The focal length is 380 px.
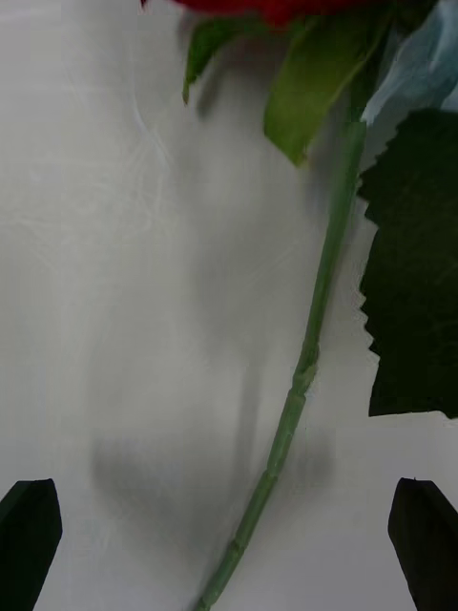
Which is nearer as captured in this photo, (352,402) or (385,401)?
(385,401)

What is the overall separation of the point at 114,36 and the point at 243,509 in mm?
153

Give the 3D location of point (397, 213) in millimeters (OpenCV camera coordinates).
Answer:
(28, -15, 62)

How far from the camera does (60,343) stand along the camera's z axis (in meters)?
0.117

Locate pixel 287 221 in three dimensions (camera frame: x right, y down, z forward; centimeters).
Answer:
(1.8, -2.5, 11.1)

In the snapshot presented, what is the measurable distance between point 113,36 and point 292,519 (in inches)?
6.41

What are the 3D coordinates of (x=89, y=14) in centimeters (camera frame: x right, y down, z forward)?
(-3.7, -7.7, 9.8)

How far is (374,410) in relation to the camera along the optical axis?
2.77 inches

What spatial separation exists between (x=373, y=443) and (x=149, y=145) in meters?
0.120

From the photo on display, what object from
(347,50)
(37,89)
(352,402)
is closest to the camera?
(347,50)

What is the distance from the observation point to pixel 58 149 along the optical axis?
0.345 ft

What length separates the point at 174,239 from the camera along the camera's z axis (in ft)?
0.366

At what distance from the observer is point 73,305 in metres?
0.115

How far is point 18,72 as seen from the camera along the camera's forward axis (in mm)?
101

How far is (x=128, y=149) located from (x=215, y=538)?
0.442ft

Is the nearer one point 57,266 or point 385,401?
point 385,401

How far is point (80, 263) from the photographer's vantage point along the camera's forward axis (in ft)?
0.368

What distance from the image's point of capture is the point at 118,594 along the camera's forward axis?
139 mm

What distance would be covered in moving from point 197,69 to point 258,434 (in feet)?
0.361

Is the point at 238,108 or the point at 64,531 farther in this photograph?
the point at 64,531

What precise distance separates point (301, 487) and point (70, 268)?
10.7 centimetres

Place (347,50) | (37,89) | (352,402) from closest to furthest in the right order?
(347,50), (37,89), (352,402)

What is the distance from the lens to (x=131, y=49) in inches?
3.94
